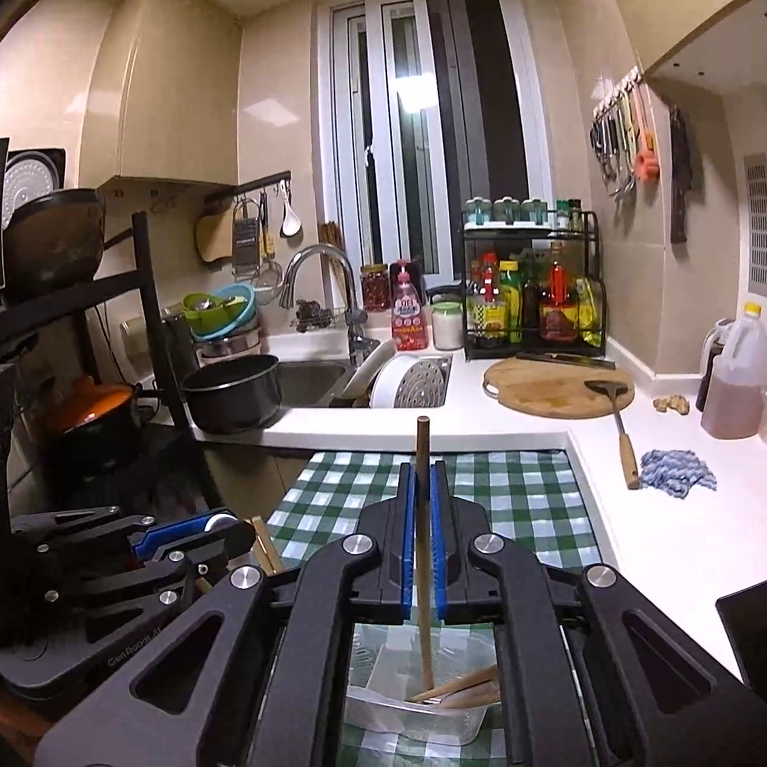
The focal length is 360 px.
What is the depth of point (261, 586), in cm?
6.2
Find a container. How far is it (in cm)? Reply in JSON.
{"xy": [377, 294], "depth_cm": 115.2}
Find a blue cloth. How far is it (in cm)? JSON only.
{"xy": [672, 472], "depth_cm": 40.8}
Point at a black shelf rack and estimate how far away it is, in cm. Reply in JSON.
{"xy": [481, 344], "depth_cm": 99.9}
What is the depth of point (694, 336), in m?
0.597
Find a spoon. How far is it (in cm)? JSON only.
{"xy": [291, 222], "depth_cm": 107.1}
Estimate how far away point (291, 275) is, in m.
0.867
